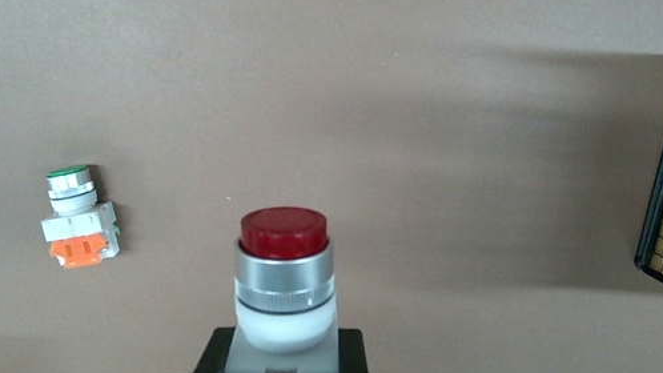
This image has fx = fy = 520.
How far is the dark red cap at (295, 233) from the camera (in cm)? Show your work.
True size ≈ 2.2 cm
Endpoints: (241, 233), (326, 233)
Size in pixels = 326 - 241 = 85 px
Distance from the camera = focal length * true size / size in pixels = 520 * 2.2 / 85 = 13.5 cm
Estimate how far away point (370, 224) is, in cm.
36.9
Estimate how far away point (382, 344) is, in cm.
39.1
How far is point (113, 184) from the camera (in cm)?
35.2
